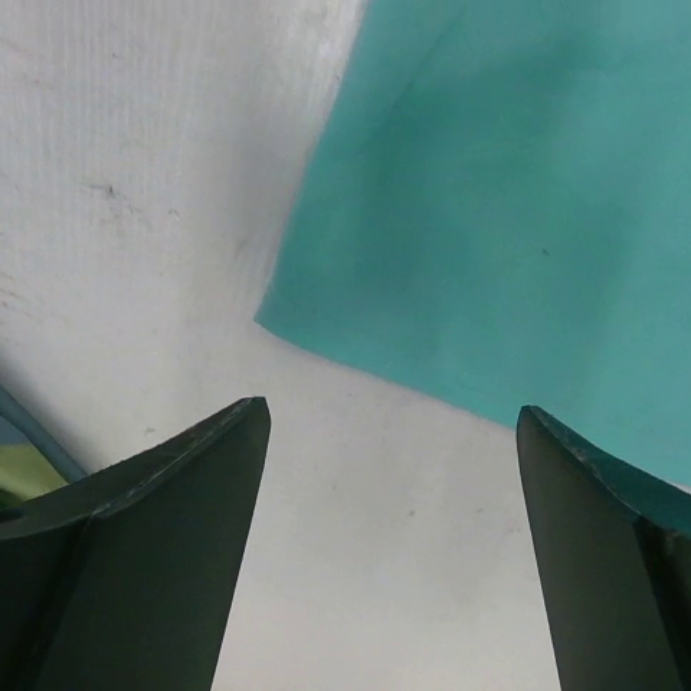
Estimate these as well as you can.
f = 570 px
The forward offset of the teal t-shirt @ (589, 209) from the gripper's fingertips along the approach axis is 75mm.
To line the gripper up with the teal t-shirt, it needs to move 64mm to the right.
